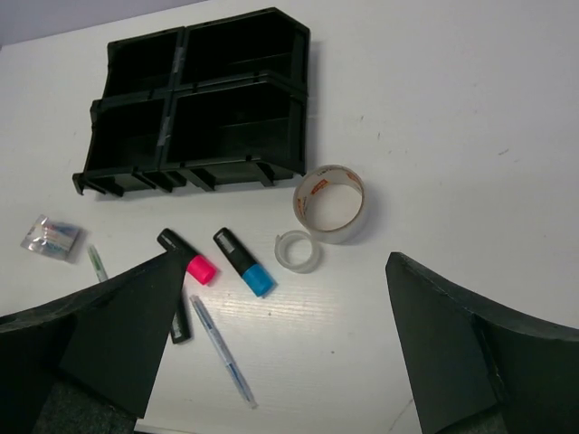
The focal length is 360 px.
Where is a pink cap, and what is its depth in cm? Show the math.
Position in the image: (200, 267)
Endpoints: (191, 260), (211, 278)
Apparent size = sqrt((211 - 191)**2 + (278 - 260)**2) = 27 px
True size ~ 3.6 cm
Depth = focal length * true size / apparent size = 360 * 3.6 / 27 = 48.0 cm
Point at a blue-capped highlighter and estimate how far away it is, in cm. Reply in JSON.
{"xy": [240, 258], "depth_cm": 44.2}
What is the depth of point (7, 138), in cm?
67.8
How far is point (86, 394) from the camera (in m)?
0.08
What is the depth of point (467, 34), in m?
0.48
